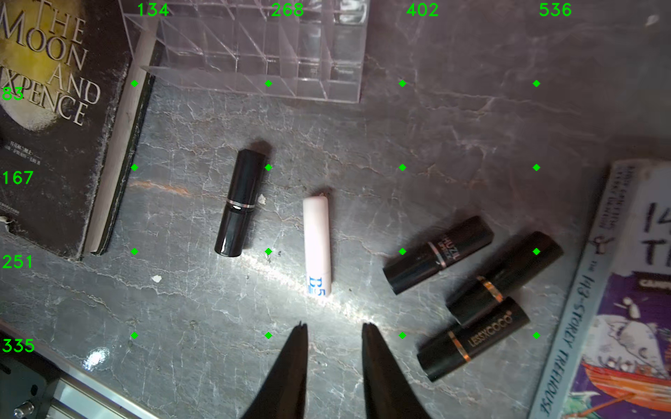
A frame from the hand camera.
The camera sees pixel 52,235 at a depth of 18.5 cm.
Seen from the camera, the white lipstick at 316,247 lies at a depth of 17.1 cm.
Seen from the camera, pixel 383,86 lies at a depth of 17.1 cm.
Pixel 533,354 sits 17.6 cm from the camera.
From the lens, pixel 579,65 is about 15.7 cm away.
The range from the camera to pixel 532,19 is 15.7 cm.
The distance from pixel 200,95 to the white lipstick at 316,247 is 14.4 cm.
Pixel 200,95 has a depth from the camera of 18.5 cm.
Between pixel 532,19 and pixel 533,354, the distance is 22.2 cm.
